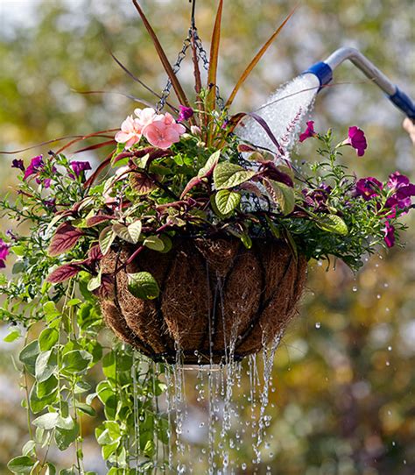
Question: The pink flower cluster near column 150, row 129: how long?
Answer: 0.11 metres

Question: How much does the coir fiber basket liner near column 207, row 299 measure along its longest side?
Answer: 0.34 metres

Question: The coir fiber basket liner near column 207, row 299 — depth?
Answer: 2.07 metres

